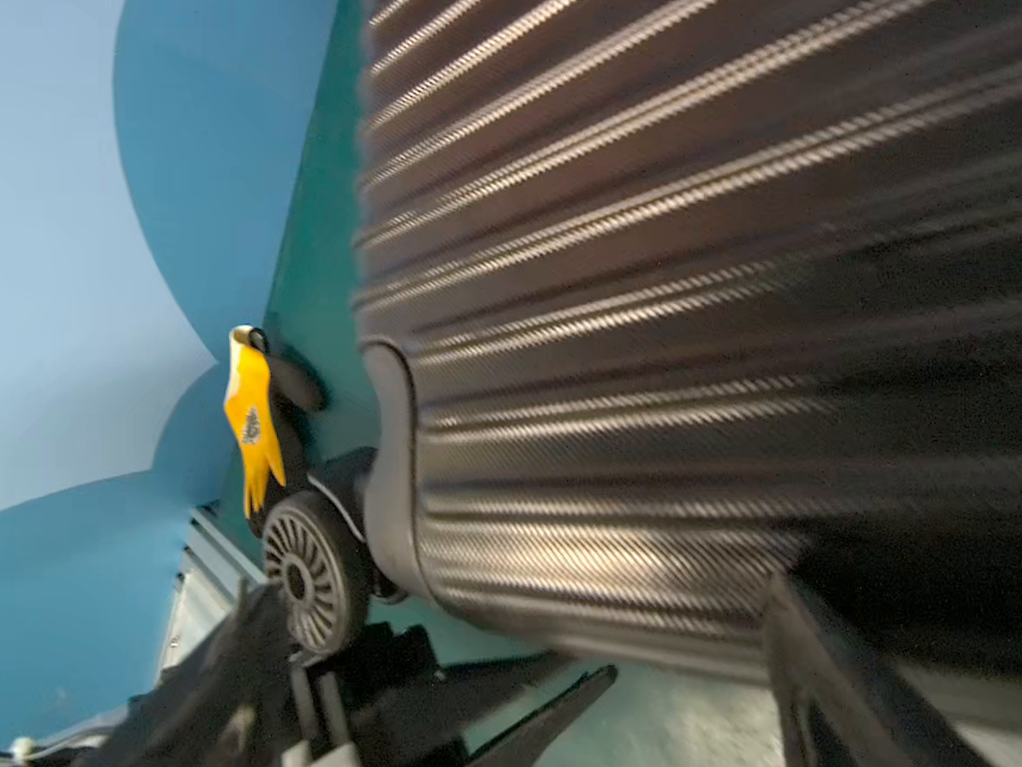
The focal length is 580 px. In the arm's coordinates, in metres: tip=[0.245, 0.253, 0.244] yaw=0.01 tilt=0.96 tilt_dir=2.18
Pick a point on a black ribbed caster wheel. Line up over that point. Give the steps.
Black ribbed caster wheel: pixel (318, 566)
Going straight down, the gripper lands at: (610, 611)
Error right in the picture: about -0.129 m
Error up in the picture: about -0.004 m
Picture right, in the arm's axes = (cos(yaw), sin(yaw)) = (cos(0.01), sin(0.01)) = (1.000, 0.010)
Picture up, in the arm's axes = (-sin(yaw), cos(yaw)) = (-0.010, 1.000)
Move = error right * picture right + error up * picture up = -0.129 * (1.000, 0.010) + (-0.004) * (-0.010, 1.000) = (-0.129, -0.005) m
Target = tip + move = (0.245, 0.253) + (-0.129, -0.005) = (0.116, 0.248) m
Distance to move = sqrt((-0.129)^2 + (-0.005)^2) = 0.129 m
Lined up to begin with (within 0.02 m)? 0.129 >= 0.02, so no
